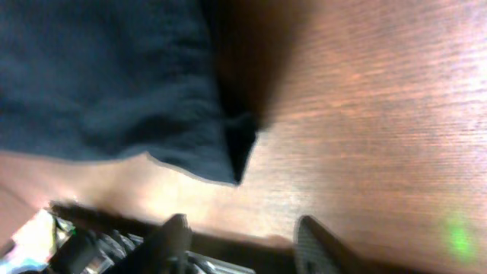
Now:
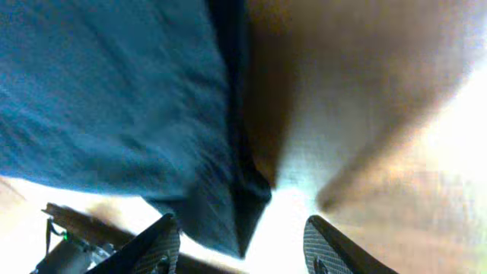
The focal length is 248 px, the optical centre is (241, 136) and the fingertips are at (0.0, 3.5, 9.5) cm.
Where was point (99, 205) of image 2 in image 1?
[102, 193]
